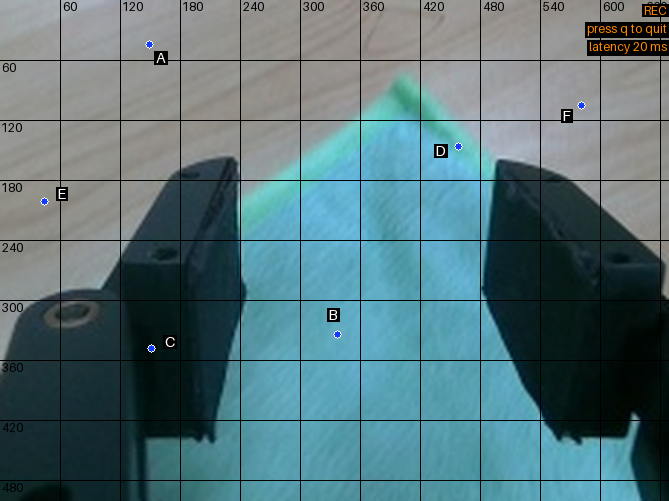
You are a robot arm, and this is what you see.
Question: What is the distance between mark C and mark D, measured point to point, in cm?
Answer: 13 cm.

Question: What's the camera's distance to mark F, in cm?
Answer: 19 cm.

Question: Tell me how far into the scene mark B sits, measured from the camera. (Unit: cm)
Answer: 15 cm.

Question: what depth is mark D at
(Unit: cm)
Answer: 18 cm.

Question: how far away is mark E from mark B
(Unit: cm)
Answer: 8 cm.

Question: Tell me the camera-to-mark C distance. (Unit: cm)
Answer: 8 cm.

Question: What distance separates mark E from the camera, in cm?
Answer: 16 cm.

